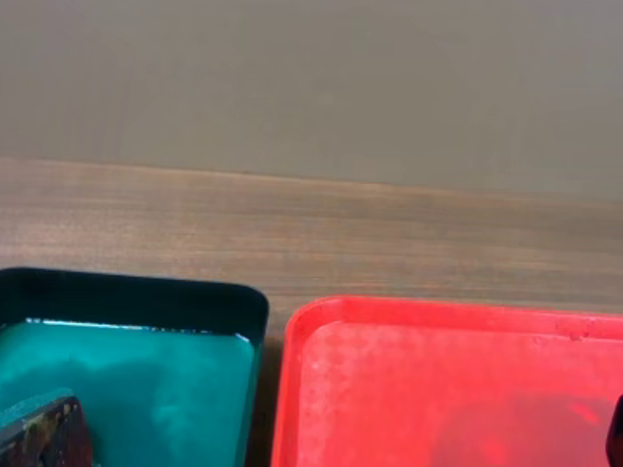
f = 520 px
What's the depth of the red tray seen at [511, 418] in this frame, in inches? 12.4 inches
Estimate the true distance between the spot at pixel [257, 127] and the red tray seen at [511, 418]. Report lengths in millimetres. 413 millimetres
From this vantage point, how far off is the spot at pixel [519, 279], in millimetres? 465 millimetres
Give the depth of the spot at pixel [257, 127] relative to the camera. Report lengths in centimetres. 59.8 centimetres
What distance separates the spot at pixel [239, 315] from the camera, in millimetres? 356 millimetres
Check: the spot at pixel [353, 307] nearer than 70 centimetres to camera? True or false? True
